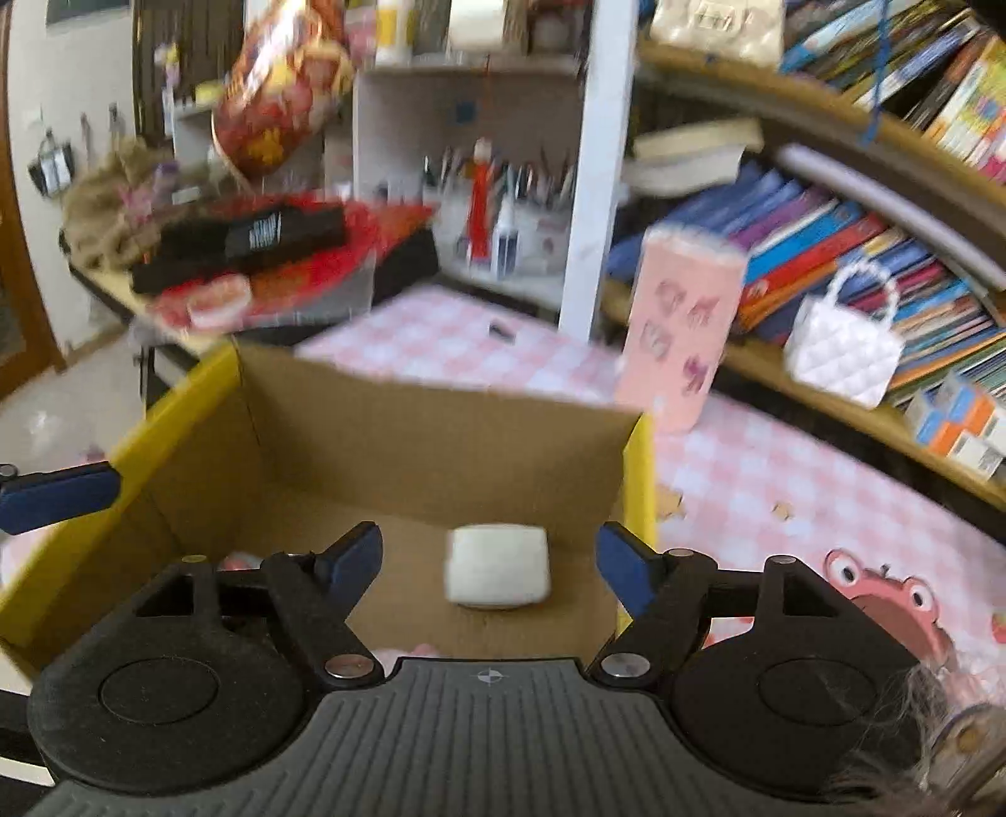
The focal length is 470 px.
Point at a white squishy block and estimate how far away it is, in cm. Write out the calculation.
Position in the image: (497, 565)
Opposite edges: (445, 566), (548, 566)
Size in the image = 548 − 445 = 103 px
Actual size ≈ 5.6 cm
Distance from the camera = focal length × actual size / size in the image = 470 × 5.6 / 103 = 25.6 cm
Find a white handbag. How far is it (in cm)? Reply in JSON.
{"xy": [843, 352], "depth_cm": 35.6}
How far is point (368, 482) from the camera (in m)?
0.281
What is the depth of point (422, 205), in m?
0.602
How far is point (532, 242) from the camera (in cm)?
60.9
